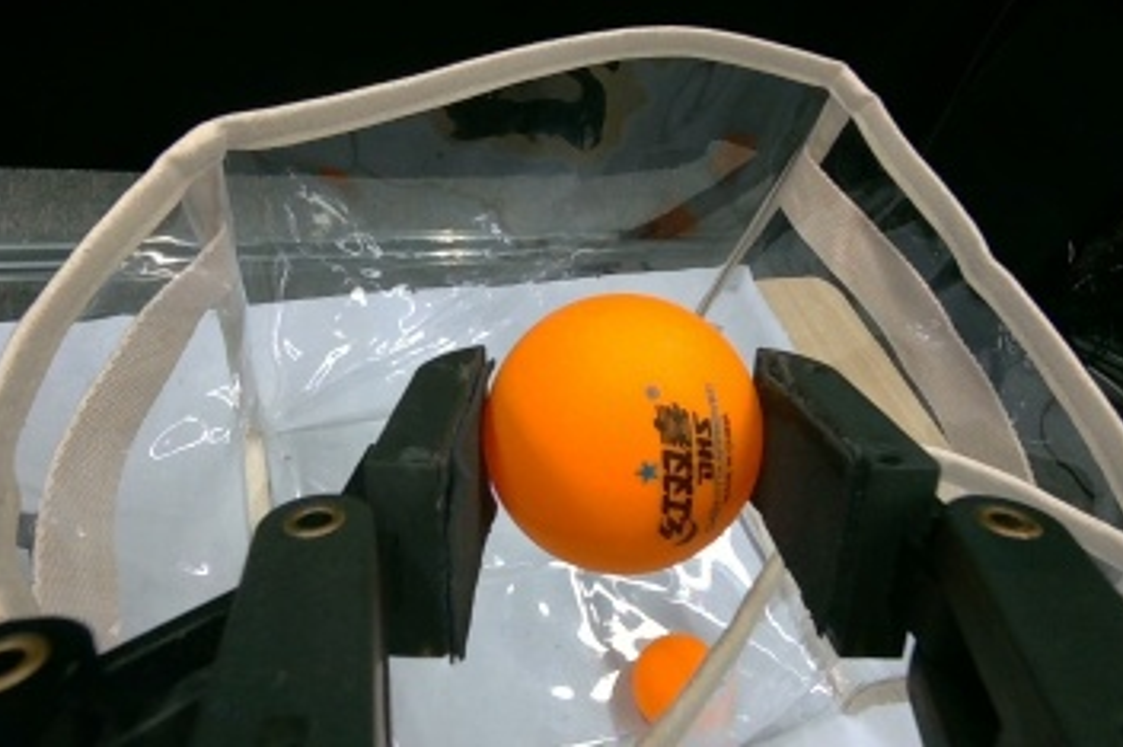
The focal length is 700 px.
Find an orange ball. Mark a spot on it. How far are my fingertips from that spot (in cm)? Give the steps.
Where the fingertips would meet: at (618, 403), depth: about 11.2 cm
Orange ball: at (623, 429), depth: about 7.9 cm
Forward = object depth - fingertip depth = 7.9 - 11.2 = -3.3 cm
Right of the fingertips: about -0.2 cm
Down from the fingertips: about 0.1 cm
Distance = sqrt(forward^2 + right^2 + down^2) = sqrt((-3.3)^2 + (-0.2)^2 + 0.1^2) = 3.3 cm
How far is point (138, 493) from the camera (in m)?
0.312
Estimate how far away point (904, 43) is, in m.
1.164
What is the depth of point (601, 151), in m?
0.290
